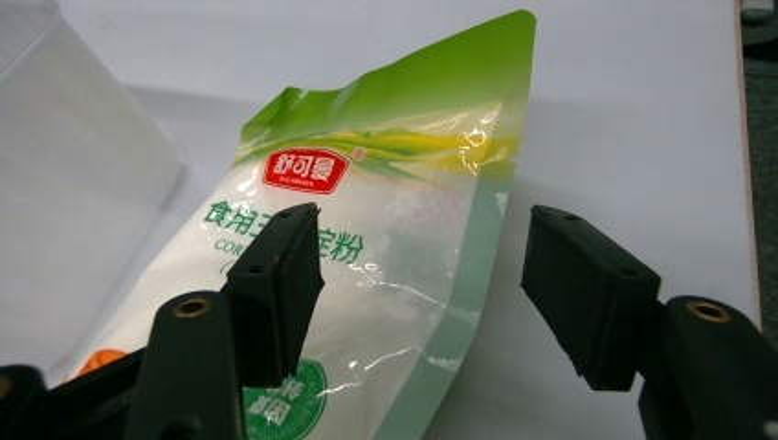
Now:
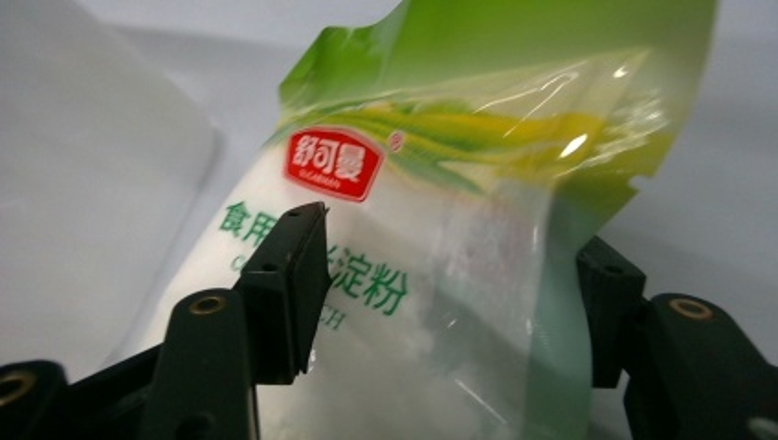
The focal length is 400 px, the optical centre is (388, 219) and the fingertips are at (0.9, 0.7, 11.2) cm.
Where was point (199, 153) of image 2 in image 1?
[165, 179]
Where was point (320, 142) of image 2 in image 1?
[297, 157]
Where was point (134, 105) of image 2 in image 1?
[123, 132]
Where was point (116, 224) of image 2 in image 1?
[91, 229]
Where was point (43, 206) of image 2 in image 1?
[35, 204]
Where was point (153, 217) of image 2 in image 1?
[122, 227]
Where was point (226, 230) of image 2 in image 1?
[210, 221]
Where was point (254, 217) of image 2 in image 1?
[235, 211]
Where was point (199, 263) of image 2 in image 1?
[181, 246]
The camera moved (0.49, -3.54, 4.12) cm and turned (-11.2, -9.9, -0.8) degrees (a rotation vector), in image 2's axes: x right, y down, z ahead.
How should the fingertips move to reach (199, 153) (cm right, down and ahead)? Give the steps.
In image 1: (165, 179)
Lens distortion: small
With the camera's turn undone = (165, 179) rotated by (11.2, 9.9, 0.8) degrees = (243, 101)
Disparity in y = 101 − 153 = -52 px
Pixels from centre = 101 − 219 = -118 px
Depth = (focal length × move down − pixels from centre × move ahead) ÷ disparity = (400 × (-3.54) − (-118) × 4.12) ÷ (-52) = (-1416 − (-486.16)) ÷ (-52) = -929.84 ÷ (-52) = 17.9 cm
Right of the camera = (x − centre x) × depth ÷ focal length = (199 − 388) × 17.9 ÷ 400 = -8.5 cm
Down from the camera = (y − centre y) × depth ÷ focal length = (153 − 219) × 17.9 ÷ 400 = -3.0 cm
From the fingertips = (right, down, depth) − fingertips = (-8.5, -3.0, 17.9) − (0.9, 0.7, 11.2) = (-9.4, -3.7, 6.7) cm
Between the fingers? no
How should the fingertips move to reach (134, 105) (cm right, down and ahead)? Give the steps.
In image 1: (123, 132)
Lens distortion: small
With the camera's turn undone = (123, 132) rotated by (11.2, 9.9, 0.8) degrees = (202, 55)
Disparity in x = 202 − 134 = 68 px
Pixels from centre = 202 − 388 = -186 px
Depth = (focal length × move right − pixels from centre × move ahead) ÷ disparity = (400 × 0.49 − (-186) × 4.12) ÷ 68 = (196 − (-766.32)) ÷ 68 = 962.32 ÷ 68 = 14.2 cm
Right of the camera = (x − centre x) × depth ÷ focal length = (134 − 388) × 14.2 ÷ 400 = -9.0 cm
Down from the camera = (y − centre y) × depth ÷ focal length = (105 − 219) × 14.2 ÷ 400 = -4.0 cm
From the fingertips = (right, down, depth) − fingertips = (-9.0, -4.0, 14.2) − (0.9, 0.7, 11.2) = (-9.9, -4.7, 3.0) cm
Between the fingers? no
